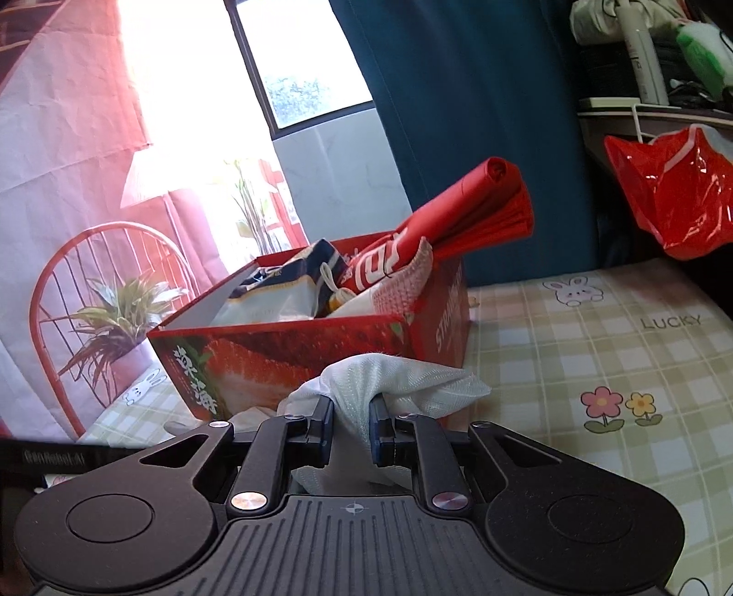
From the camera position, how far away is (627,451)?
0.184 meters

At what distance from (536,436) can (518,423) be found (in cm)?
2.2

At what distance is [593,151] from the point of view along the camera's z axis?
1.129 feet

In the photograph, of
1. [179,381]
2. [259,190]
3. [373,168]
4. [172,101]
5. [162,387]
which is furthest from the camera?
[373,168]

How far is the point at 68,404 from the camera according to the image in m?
0.443

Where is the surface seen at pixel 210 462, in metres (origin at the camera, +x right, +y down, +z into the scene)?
(-0.032, 0.032, 0.069)

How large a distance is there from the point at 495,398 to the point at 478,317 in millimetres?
151

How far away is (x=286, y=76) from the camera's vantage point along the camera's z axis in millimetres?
1717

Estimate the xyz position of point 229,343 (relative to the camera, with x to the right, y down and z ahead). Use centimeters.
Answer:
(-10.0, 1.9, 27.4)

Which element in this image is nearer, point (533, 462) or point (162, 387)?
point (533, 462)

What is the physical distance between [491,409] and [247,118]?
1.036 m

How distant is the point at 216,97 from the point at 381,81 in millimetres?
638

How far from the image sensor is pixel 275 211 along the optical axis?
101.2cm

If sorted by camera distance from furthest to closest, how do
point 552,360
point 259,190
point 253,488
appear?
1. point 259,190
2. point 552,360
3. point 253,488

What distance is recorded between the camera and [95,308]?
508 mm

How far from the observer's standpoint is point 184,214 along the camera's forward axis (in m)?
0.709

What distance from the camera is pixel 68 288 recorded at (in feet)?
1.502

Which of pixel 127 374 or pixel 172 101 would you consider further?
pixel 172 101

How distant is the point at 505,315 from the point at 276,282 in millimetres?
279

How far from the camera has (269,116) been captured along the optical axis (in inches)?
72.56

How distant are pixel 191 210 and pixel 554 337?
774 millimetres

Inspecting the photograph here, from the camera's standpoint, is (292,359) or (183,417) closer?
(292,359)

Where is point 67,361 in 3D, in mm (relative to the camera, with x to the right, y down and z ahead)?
(-498, 70, 450)
